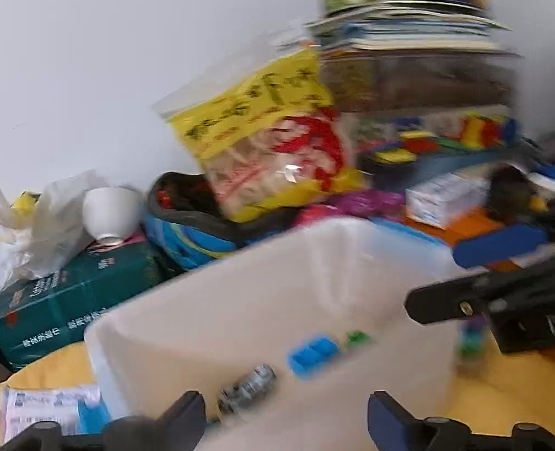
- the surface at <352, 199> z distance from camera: 0.56 m
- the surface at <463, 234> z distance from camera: 0.42 m
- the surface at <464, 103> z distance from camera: 0.56 m
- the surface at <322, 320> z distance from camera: 0.40 m
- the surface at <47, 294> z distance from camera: 0.46 m
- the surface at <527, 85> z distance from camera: 0.55 m
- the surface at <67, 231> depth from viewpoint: 0.53 m
